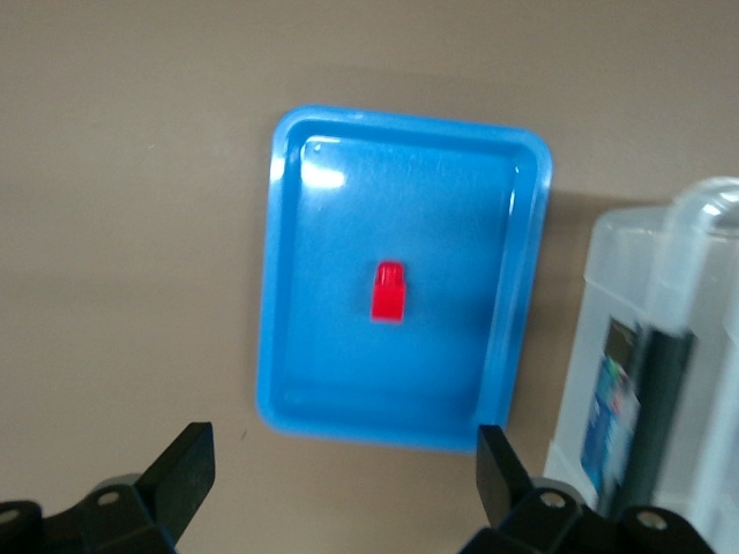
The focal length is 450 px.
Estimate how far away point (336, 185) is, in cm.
45.2
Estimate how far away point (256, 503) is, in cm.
52.4
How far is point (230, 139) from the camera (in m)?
0.45
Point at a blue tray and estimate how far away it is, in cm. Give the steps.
Location: (437, 196)
Edge pixels: (379, 442), (416, 117)
Size in pixels = √((416 − 379)² + (442 − 117)²) = 327 px
Physical size ≈ 33.5 cm
Depth = focal length × physical size / size in pixels = 450 × 33.5 / 327 = 46.1 cm
